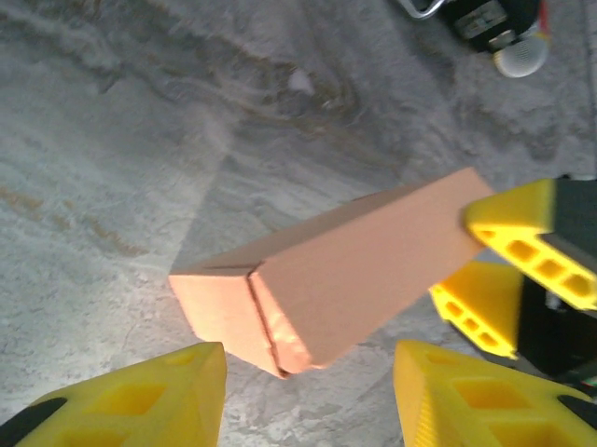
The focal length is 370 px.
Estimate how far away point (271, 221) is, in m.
0.247
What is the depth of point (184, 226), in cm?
21.4
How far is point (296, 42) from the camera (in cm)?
27.1
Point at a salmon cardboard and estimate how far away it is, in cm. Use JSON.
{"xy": [289, 300], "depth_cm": 12.4}
